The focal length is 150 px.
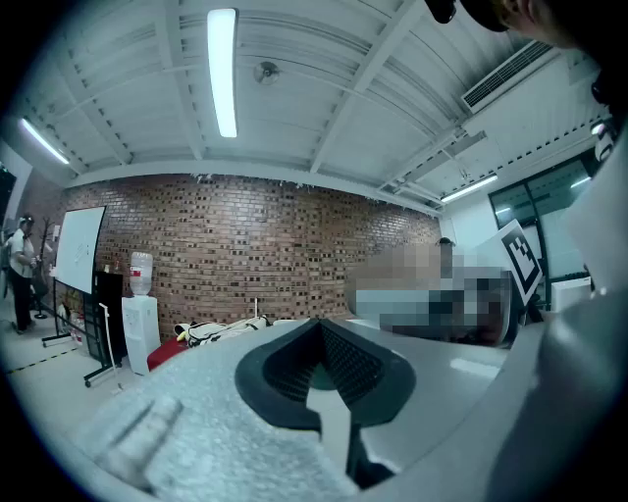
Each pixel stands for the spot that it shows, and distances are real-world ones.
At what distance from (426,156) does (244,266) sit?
2.874 m

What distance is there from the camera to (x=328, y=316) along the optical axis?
71.46 inches

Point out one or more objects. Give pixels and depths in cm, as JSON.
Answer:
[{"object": "bag", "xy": [218, 331], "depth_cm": 64.9}]

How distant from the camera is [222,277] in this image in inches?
58.83

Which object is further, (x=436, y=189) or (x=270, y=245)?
(x=436, y=189)

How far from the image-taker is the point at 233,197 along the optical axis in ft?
5.577

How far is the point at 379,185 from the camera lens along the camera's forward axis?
259.1 cm

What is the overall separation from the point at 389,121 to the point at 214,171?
2.350 metres

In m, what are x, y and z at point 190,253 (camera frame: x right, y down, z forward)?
(-1.438, 0.084, 1.414)

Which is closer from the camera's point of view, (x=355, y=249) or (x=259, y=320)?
(x=259, y=320)

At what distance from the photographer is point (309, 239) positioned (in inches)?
76.34

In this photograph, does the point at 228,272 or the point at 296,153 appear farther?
the point at 296,153

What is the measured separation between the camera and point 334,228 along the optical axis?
2095mm

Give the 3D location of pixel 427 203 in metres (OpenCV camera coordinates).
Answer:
(2.765, -1.066, 3.116)

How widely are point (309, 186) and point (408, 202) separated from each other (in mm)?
2127

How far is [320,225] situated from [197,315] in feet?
6.196

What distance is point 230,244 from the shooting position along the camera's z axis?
5.225 feet

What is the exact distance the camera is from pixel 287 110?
131.1cm
